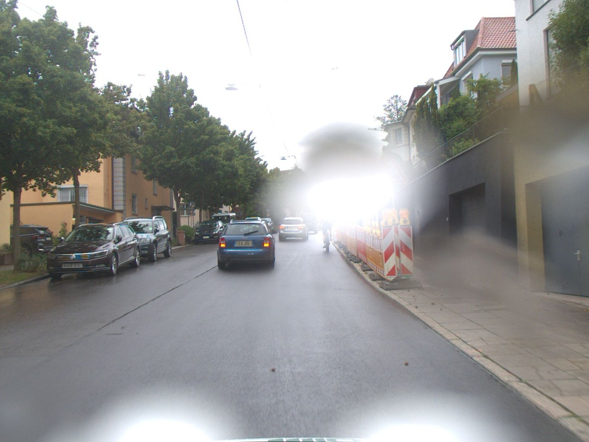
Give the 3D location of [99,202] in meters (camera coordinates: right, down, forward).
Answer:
(-12.43, -1.12, 37.70)

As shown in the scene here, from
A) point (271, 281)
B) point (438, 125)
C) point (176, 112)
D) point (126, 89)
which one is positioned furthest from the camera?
point (176, 112)

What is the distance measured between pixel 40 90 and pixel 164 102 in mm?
21305

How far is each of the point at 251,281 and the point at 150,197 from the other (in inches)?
1257

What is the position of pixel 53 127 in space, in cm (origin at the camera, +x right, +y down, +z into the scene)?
(-664, -244, 1623)

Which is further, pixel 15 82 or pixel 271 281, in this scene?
pixel 15 82

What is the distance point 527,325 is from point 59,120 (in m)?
14.7

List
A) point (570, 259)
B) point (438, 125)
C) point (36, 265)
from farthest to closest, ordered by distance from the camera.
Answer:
point (438, 125) → point (36, 265) → point (570, 259)

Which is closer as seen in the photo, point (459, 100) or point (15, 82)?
point (15, 82)

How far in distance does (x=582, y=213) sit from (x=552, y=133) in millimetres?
1492

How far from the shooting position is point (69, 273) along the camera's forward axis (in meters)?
16.2

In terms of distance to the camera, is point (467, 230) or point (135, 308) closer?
point (135, 308)

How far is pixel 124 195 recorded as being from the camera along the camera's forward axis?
127 ft

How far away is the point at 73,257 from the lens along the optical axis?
642 inches

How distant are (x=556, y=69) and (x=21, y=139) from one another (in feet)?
52.0

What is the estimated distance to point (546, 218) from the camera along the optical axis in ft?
40.1

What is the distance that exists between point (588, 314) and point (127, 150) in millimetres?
18163

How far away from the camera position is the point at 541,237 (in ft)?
40.1

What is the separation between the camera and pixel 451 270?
1598 cm

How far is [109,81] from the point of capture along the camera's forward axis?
71.6ft

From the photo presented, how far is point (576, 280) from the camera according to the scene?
11.0 metres

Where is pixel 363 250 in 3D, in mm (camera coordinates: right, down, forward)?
(2153, 882, 18521)

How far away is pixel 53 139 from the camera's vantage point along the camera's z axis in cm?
1647
